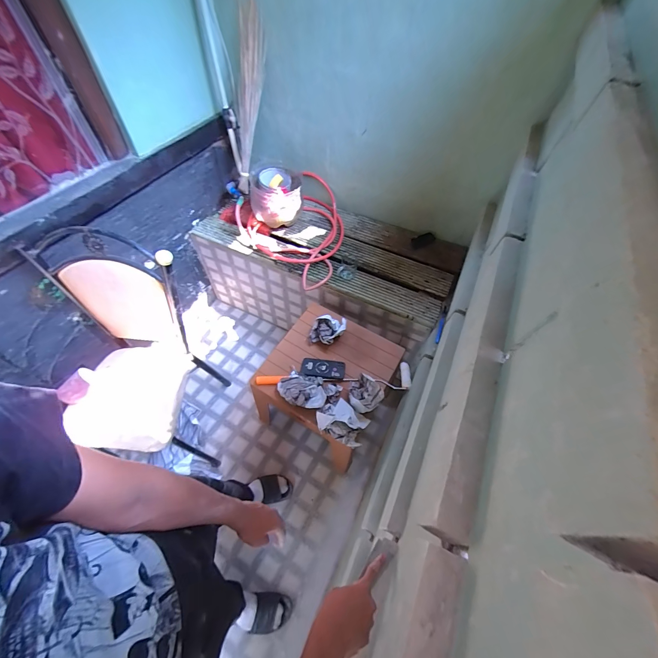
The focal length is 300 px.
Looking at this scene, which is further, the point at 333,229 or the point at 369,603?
the point at 333,229

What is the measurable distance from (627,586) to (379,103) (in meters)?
1.449

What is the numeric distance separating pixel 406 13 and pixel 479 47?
0.249 meters

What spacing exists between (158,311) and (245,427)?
763mm

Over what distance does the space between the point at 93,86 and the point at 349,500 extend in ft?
5.890

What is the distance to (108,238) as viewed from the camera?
2.650 ft

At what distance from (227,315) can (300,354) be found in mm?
834

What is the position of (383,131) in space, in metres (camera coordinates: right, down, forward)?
(0.226, -0.814, 1.247)

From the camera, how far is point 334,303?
1.419m

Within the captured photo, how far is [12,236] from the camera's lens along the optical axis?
0.810 m

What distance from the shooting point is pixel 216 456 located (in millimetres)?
1438

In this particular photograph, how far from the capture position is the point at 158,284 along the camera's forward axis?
2.991 feet

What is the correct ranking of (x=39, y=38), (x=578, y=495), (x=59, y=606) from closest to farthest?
1. (x=578, y=495)
2. (x=59, y=606)
3. (x=39, y=38)

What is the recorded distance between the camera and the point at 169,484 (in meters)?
0.424

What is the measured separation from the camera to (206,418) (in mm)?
1504

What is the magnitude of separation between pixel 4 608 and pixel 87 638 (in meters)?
0.105

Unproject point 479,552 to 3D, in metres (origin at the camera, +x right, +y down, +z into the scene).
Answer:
(0.169, 0.251, 0.340)

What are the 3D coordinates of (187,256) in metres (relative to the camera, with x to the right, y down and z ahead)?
(-0.702, -0.362, 1.504)

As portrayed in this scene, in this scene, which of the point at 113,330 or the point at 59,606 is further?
the point at 113,330

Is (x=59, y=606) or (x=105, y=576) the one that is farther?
(x=105, y=576)

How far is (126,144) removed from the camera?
104.9 centimetres

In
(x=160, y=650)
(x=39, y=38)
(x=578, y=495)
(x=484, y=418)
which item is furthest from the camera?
(x=39, y=38)

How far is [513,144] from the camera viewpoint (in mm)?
1064
